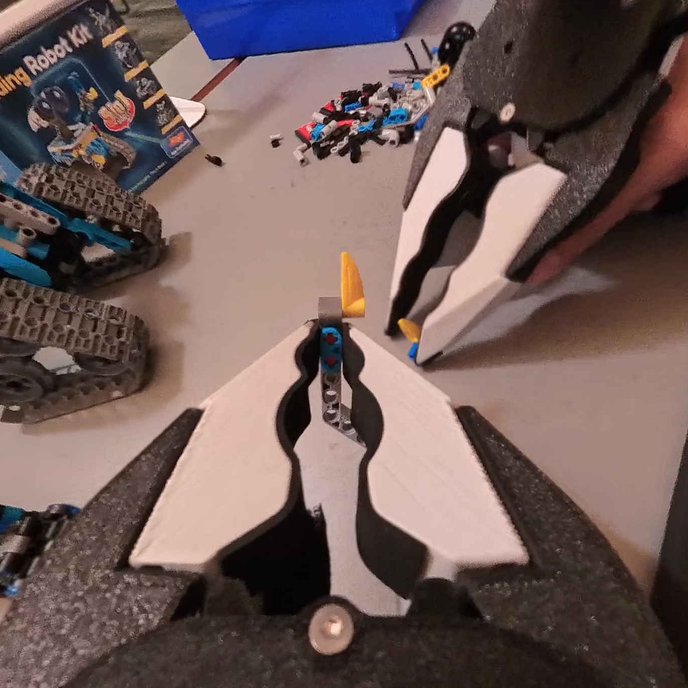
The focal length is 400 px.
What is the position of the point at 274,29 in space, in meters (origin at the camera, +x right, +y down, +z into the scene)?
(-0.080, -0.354, 0.483)

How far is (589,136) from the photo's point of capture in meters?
0.145

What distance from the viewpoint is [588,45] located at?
0.467ft

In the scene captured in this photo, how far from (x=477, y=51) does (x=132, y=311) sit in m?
0.265

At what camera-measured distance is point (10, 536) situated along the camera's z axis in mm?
177

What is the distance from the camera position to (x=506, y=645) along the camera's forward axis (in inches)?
1.90

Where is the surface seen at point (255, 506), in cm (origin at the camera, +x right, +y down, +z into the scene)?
(-1.6, 2.9, 6.9)

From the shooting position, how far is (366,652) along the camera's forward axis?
0.156ft

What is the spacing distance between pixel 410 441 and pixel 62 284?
0.258m

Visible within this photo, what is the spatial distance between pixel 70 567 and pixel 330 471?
14.4cm

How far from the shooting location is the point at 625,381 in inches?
7.38

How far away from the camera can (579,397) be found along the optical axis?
0.188 m

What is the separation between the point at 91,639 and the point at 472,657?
0.161ft

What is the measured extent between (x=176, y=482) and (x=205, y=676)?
0.036 m

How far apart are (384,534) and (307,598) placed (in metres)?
0.125

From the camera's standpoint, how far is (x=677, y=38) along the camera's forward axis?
5.30 inches

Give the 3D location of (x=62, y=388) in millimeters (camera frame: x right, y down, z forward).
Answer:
(-187, 31, 263)

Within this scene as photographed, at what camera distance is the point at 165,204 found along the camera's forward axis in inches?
14.83
